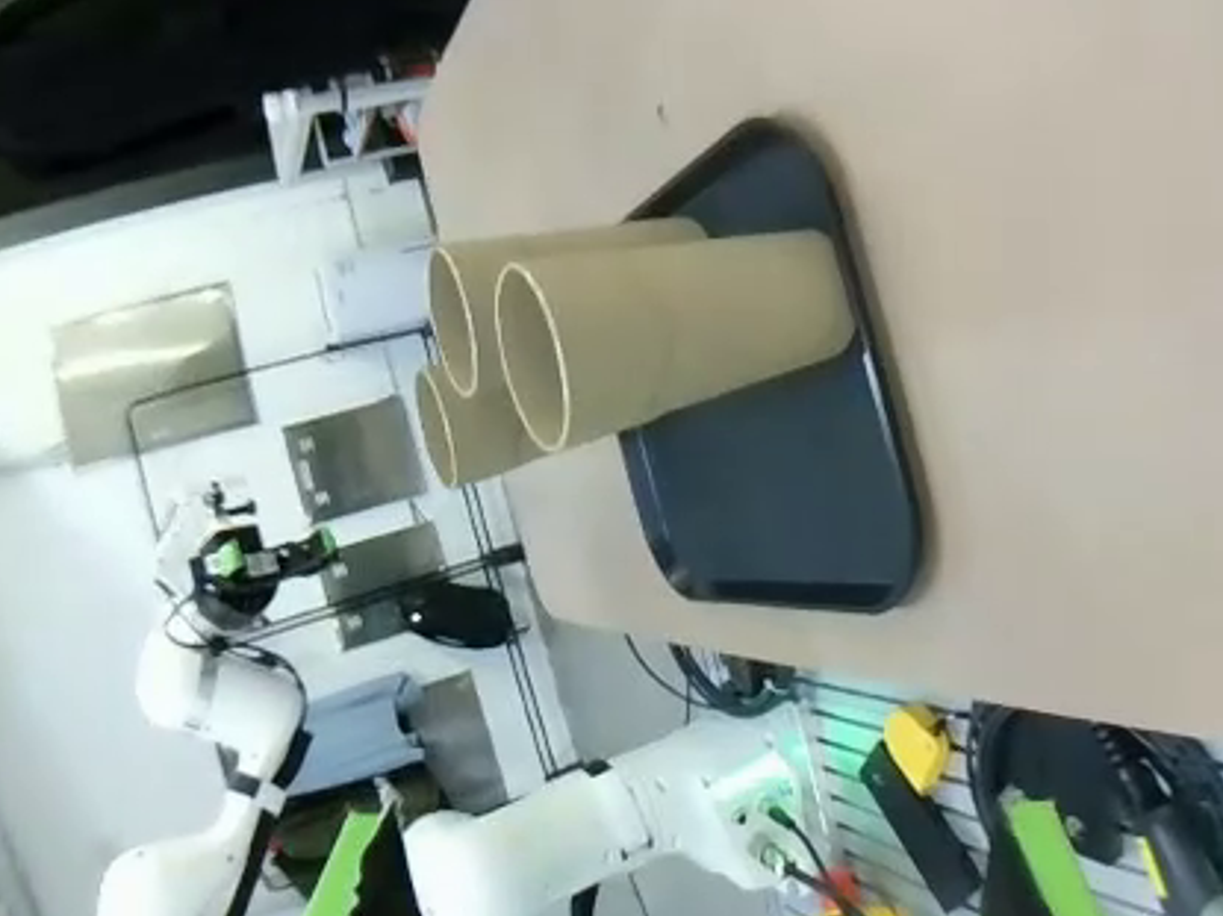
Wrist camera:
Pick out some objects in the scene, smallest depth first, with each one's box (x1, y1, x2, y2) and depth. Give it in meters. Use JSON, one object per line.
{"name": "beige cardboard tube", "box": [495, 233, 855, 451], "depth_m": 0.437}
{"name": "beige cardboard tube", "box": [427, 218, 704, 398], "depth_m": 0.539}
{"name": "black plastic tray", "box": [619, 118, 922, 613], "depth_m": 0.612}
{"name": "beige cardboard tube", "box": [416, 368, 542, 489], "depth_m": 0.672}
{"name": "yellow plastic part", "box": [884, 704, 952, 795], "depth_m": 0.804}

